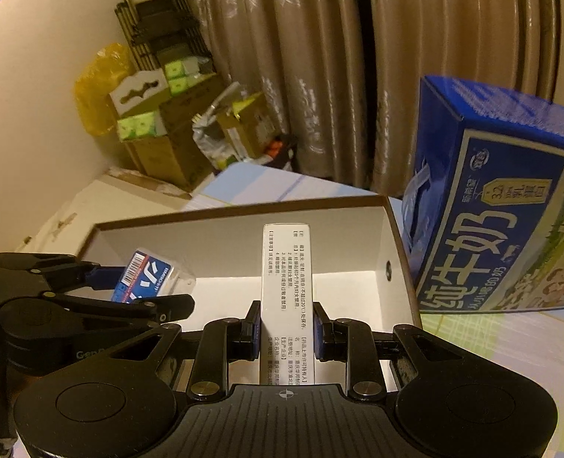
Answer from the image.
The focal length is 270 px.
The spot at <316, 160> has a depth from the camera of 160.7 cm.
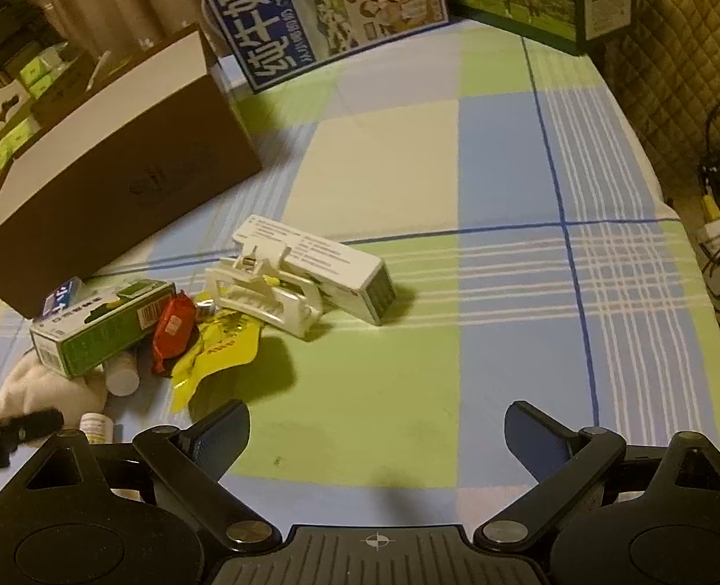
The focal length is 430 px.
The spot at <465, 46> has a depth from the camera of 44.5 cm.
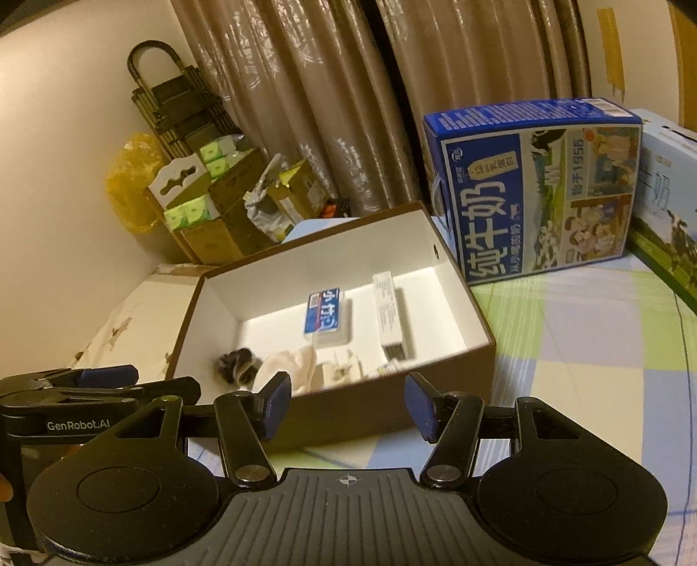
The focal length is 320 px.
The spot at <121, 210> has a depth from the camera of 125.6 cm.
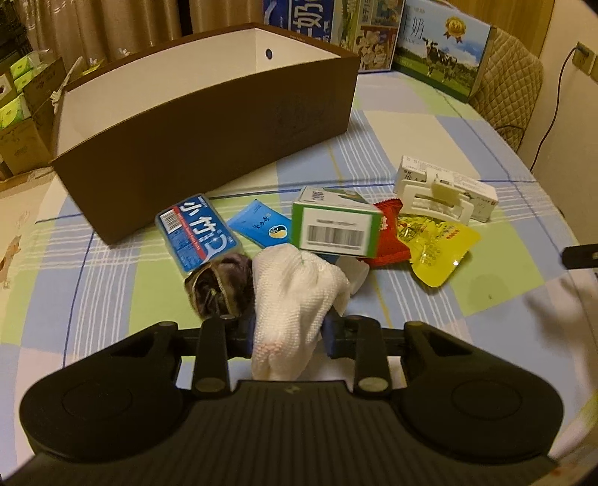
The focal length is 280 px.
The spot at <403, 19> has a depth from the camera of 43.8 cm.
